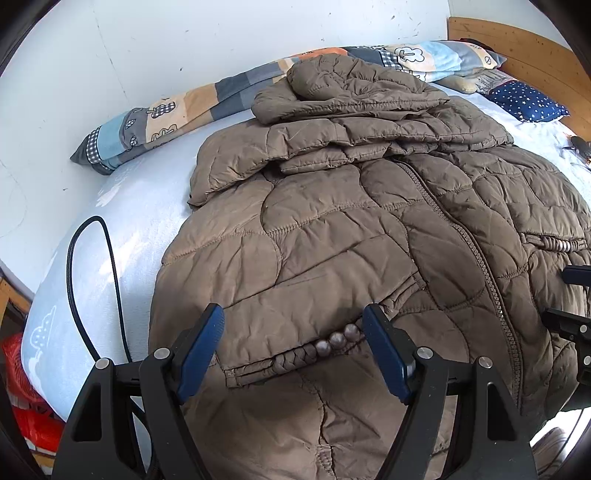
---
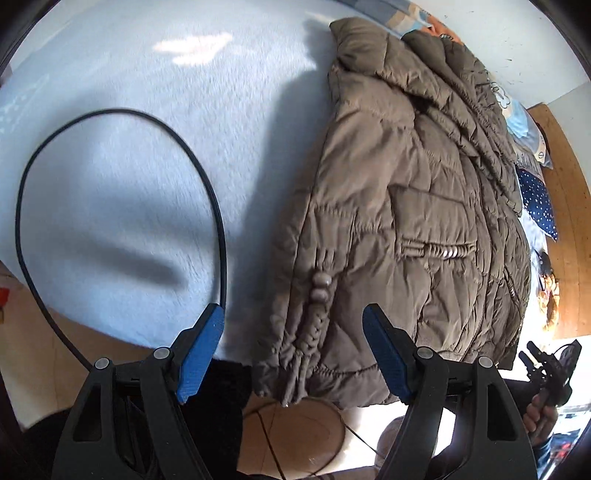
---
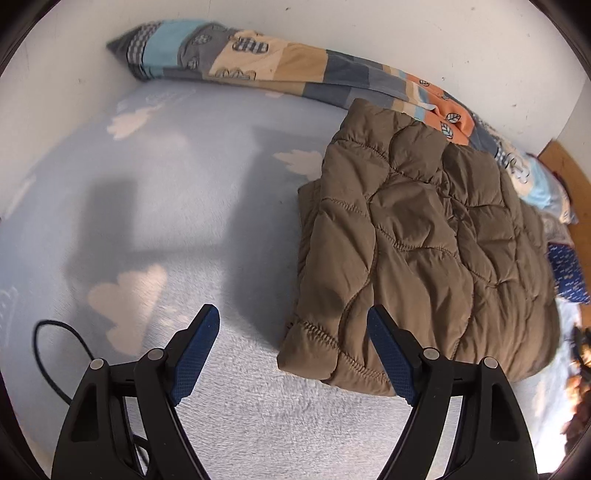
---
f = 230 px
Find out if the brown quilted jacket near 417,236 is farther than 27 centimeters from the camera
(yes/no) No
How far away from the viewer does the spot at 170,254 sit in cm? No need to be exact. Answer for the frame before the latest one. Roughly 12 centimeters
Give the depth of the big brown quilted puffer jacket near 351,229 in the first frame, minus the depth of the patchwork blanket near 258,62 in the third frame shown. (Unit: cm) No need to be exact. -26 centimeters
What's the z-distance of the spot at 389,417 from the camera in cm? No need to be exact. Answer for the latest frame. Roughly 16 centimeters
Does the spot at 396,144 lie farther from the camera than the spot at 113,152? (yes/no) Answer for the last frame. No
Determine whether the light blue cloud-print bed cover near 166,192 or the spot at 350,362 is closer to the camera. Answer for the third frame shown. The spot at 350,362
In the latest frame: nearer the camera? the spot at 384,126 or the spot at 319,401 The spot at 319,401
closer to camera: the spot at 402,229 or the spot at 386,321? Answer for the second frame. The spot at 386,321
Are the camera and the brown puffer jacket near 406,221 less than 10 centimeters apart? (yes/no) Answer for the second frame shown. No
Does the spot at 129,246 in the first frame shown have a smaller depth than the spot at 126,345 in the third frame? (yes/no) No
